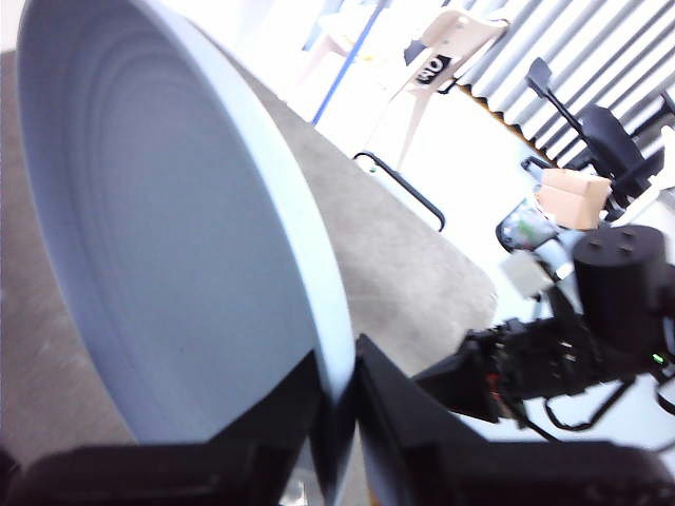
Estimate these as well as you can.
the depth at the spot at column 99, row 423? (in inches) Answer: 18.1 in
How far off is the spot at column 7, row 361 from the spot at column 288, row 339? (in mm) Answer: 424 mm
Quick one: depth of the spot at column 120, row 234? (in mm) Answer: 217 mm
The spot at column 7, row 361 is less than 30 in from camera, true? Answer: yes
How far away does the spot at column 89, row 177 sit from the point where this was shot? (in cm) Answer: 21.5 cm
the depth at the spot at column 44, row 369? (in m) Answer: 0.460 m
